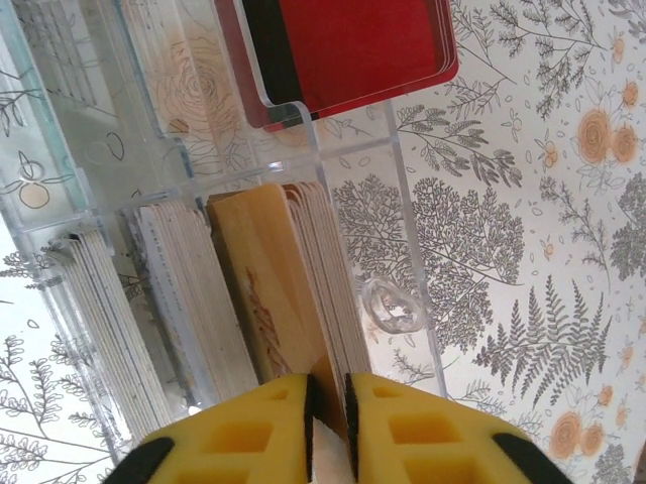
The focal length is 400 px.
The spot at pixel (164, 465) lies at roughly 0.06 m from the camera.
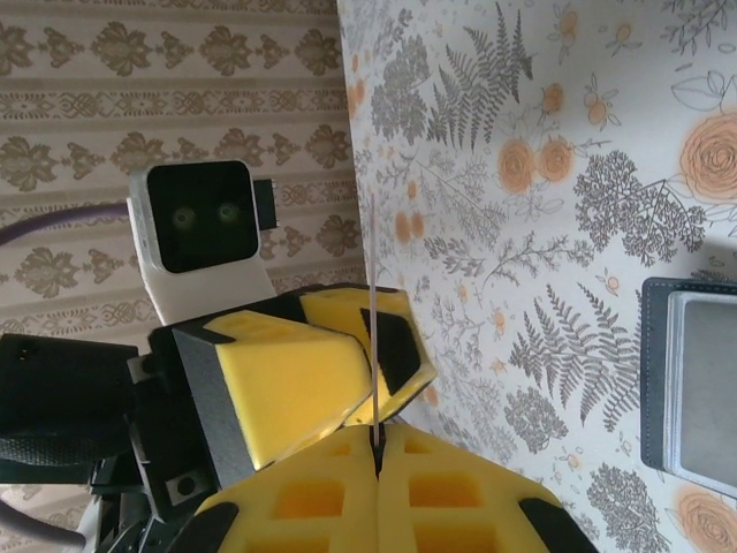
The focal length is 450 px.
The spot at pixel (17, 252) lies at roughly 0.57 m from the camera.
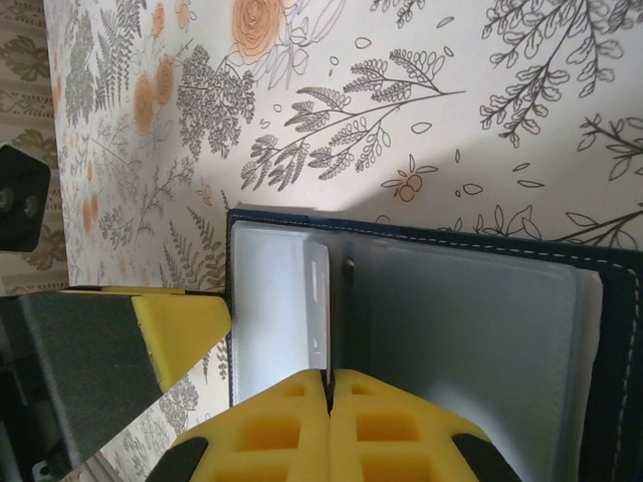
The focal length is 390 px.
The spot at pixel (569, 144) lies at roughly 0.08 m from the camera.
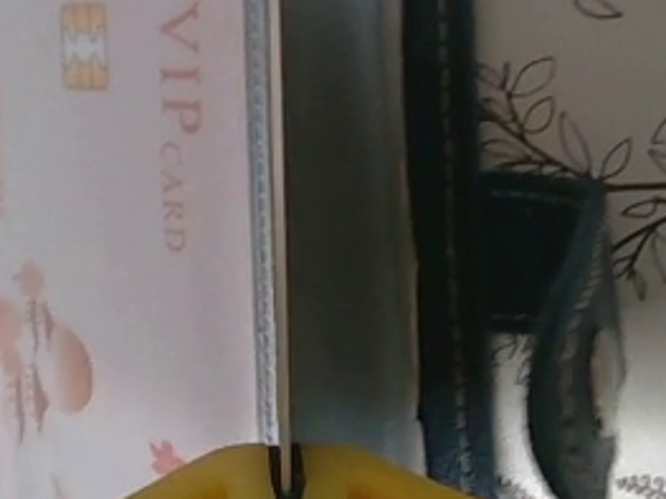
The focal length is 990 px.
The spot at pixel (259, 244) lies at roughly 0.13 m from the camera.
